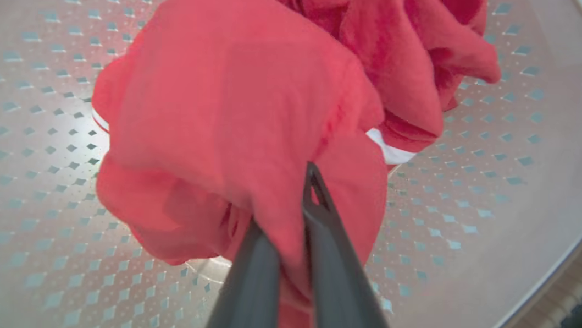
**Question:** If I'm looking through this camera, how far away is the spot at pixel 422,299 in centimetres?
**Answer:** 12.8

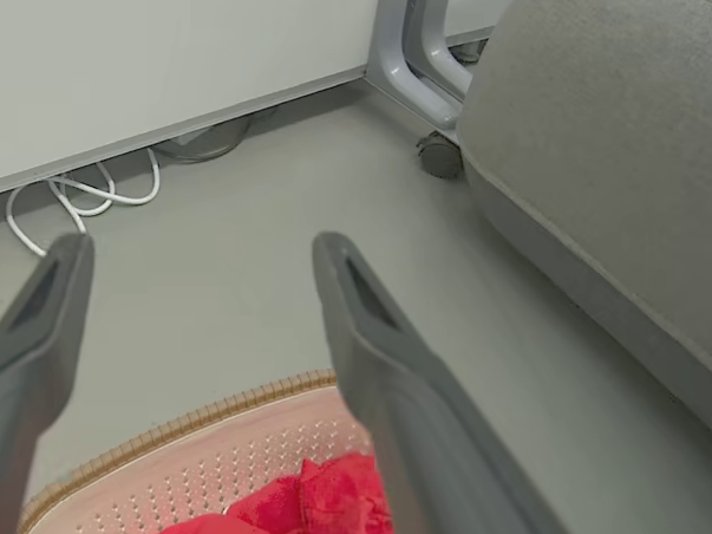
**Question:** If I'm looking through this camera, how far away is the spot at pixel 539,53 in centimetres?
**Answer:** 51.3

